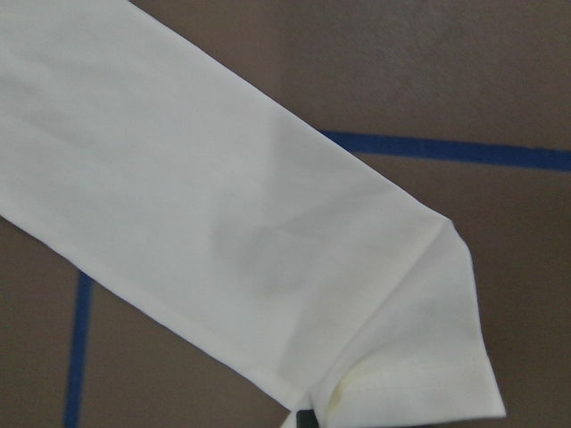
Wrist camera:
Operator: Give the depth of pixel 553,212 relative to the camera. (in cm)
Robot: Pixel 553,212 sits about 20.2 centimetres away.
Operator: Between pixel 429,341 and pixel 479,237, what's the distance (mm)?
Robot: Around 58 millimetres, point to point.
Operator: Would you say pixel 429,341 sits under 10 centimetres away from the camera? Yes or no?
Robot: No.
